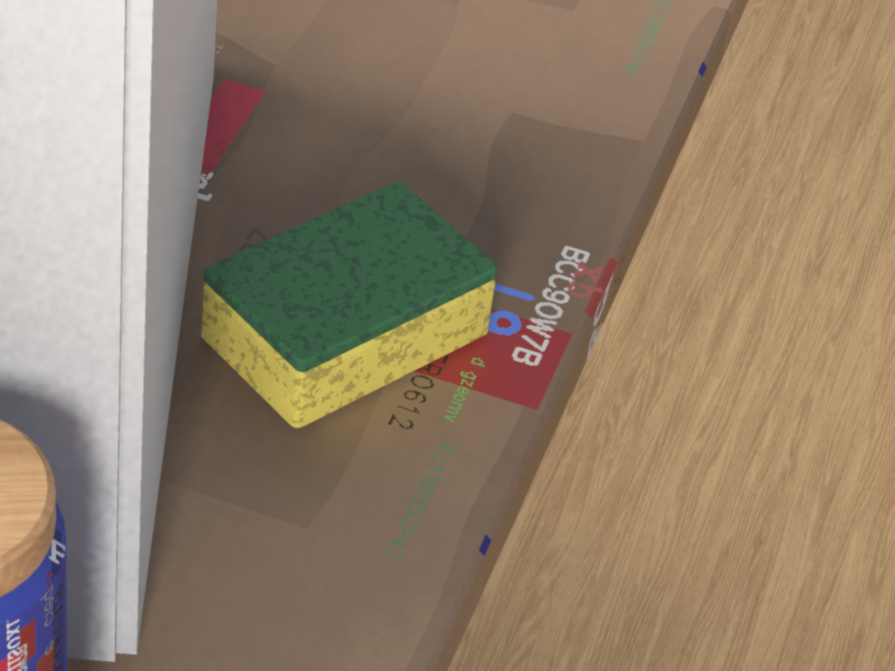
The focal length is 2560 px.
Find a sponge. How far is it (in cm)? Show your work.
Location: (347, 302)
Opposite edges: (227, 360), (467, 240)
Size in pixels = sqrt((467 - 227)^2 + (360 - 240)^2) = 268 px
Physical size ≈ 9.5 cm
Depth = focal length * physical size / size in pixels = 2560 * 9.5 / 268 = 90.7 cm
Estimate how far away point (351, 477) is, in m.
0.862
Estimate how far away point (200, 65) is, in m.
0.895
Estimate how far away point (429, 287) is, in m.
0.884
